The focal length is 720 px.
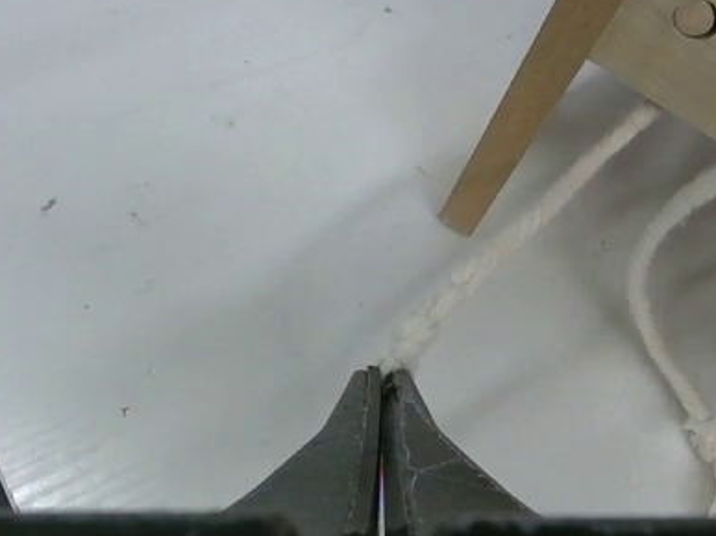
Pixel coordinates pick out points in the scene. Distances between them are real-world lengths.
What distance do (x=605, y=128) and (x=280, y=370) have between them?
150 mm

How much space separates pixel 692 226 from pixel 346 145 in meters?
0.12

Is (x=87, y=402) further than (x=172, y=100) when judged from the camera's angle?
No

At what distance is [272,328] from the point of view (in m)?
0.21

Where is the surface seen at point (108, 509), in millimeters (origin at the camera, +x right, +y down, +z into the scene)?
(-62, 60, 178)

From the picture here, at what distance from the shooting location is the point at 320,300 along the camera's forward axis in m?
0.21

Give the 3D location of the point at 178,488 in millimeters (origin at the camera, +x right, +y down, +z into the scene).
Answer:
(-46, 56, 183)

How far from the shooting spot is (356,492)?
0.08 m

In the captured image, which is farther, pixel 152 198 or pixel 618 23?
pixel 152 198

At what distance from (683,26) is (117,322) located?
0.16 metres

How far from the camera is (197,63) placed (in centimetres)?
24.4

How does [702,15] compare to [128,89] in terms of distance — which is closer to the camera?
[702,15]

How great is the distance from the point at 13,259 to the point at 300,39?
120mm

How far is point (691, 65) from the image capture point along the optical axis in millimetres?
159

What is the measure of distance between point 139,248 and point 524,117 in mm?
113

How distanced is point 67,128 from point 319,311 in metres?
0.10

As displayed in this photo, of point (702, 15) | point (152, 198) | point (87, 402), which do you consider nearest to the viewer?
point (702, 15)

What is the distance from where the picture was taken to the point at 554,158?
0.25m

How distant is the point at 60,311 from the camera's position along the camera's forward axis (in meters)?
0.20

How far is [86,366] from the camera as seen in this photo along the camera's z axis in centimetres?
19.3

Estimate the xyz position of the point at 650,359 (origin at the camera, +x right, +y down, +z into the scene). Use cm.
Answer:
(9.2, 2.9, 22.3)

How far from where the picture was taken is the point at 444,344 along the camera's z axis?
213mm

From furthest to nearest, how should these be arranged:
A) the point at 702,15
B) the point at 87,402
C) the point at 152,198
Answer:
the point at 152,198 > the point at 87,402 > the point at 702,15
